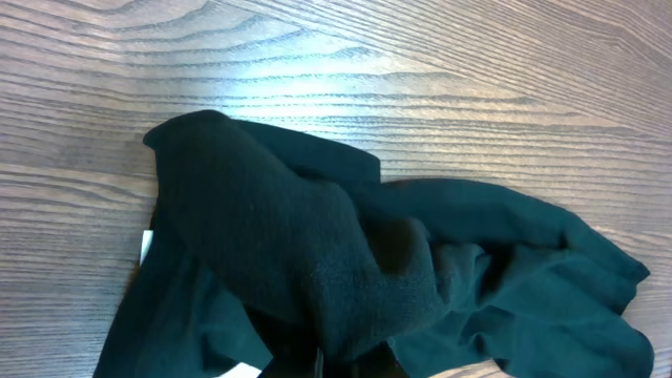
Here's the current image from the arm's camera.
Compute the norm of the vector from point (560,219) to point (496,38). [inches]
7.9 in

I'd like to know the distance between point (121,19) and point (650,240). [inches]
24.3 in

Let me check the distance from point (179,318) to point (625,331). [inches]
19.6 in

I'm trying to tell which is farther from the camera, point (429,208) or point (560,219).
point (560,219)

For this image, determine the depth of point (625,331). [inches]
16.1 in

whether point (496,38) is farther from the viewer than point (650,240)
no

